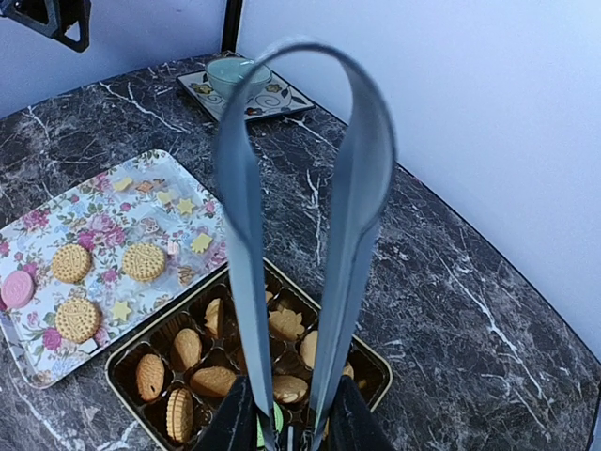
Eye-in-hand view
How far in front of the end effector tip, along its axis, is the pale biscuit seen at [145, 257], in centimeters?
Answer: 20.9 centimeters.
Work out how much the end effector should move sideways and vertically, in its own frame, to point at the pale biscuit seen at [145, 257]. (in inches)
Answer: 6.2 inches left, 3.1 inches down.
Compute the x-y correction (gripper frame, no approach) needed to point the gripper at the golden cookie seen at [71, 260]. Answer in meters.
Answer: 0.241 meters left, 0.073 meters down.
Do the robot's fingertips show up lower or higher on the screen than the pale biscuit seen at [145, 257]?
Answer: Lower.
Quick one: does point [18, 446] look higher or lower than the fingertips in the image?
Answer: Lower.
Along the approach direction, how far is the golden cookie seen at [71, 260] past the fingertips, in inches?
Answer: 7.3 inches.
